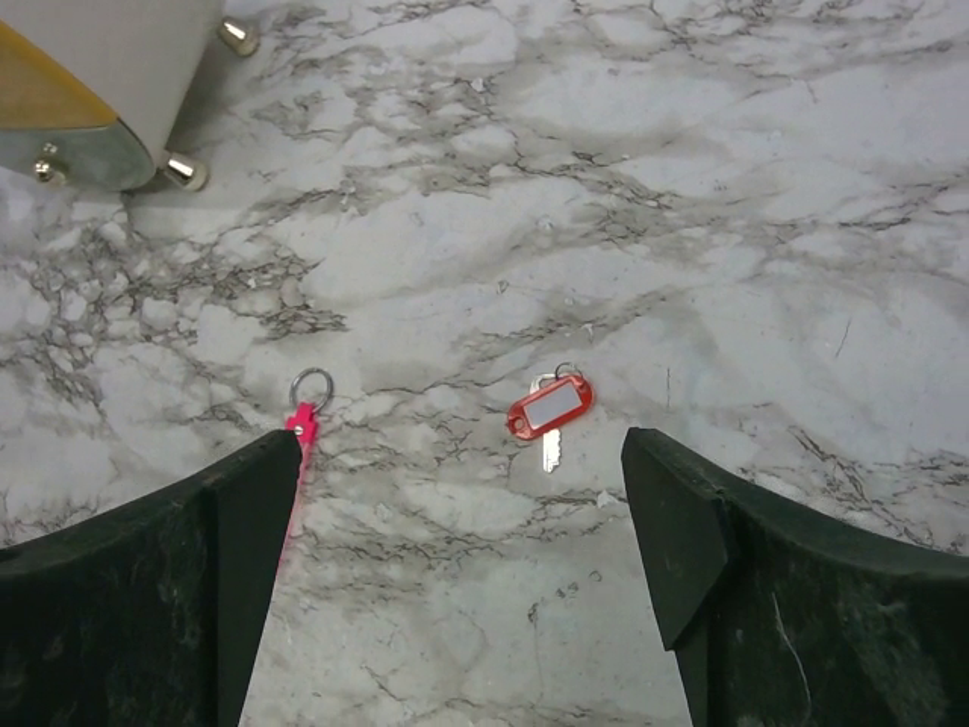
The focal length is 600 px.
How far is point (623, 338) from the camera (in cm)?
31.7
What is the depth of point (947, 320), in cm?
26.9
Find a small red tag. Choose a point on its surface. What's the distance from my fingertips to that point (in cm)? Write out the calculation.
Where the fingertips would meet: pixel (459, 439), depth ~ 14.9 cm
Small red tag: pixel (567, 397), depth ~ 31.3 cm
Forward = object depth - fingertip depth = 31.3 - 14.9 = 16.4 cm
Right of the fingertips ~ 4.9 cm
Down from the fingertips ~ -0.2 cm
Total distance = sqrt(forward**2 + right**2 + down**2) = sqrt(16.4**2 + 4.9**2 + (-0.2)**2) = 17.1 cm
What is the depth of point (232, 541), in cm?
10.8
